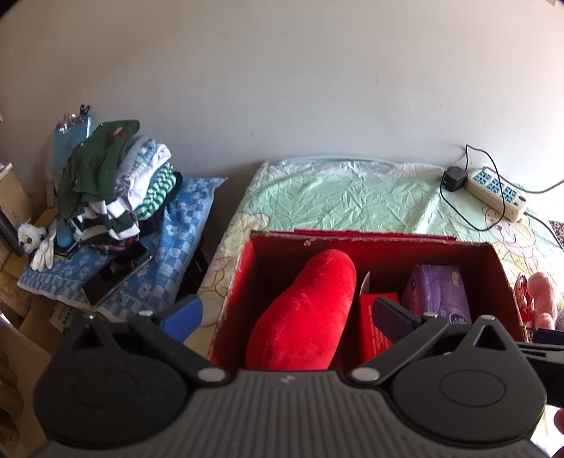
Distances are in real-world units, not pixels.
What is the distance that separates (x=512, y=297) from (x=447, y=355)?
8.48 inches

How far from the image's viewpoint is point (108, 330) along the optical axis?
7.2cm

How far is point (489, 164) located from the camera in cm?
52.6

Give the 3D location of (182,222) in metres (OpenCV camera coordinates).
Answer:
(-0.219, -0.024, 0.500)

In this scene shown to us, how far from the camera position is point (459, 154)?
21.06 inches

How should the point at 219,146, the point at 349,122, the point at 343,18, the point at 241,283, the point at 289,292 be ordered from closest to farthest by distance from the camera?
the point at 289,292 < the point at 241,283 < the point at 343,18 < the point at 349,122 < the point at 219,146

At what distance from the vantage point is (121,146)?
0.381m

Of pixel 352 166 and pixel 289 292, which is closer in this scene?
pixel 289 292

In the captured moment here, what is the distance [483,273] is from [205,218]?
498 mm

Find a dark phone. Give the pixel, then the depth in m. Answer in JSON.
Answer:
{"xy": [118, 278], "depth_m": 0.401}

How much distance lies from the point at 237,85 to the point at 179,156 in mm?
270

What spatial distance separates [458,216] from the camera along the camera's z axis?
45.1 cm

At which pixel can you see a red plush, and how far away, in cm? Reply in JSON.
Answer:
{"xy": [306, 309], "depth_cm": 19.2}

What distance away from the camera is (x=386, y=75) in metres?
0.453

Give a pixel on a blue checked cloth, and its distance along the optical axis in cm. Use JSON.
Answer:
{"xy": [176, 239], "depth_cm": 47.0}

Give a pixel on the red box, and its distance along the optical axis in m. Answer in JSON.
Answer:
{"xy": [243, 268], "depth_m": 0.251}

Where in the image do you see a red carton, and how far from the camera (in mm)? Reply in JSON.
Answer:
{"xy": [373, 338], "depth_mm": 223}

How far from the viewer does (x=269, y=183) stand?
55.5 centimetres

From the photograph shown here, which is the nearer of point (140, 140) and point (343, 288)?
point (343, 288)

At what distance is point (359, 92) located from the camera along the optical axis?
49.1 centimetres

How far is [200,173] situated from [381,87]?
520 millimetres

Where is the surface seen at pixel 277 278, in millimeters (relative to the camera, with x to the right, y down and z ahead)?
(-16, 53, 309)

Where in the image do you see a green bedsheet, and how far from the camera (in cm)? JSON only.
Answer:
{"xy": [335, 197], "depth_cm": 51.2}
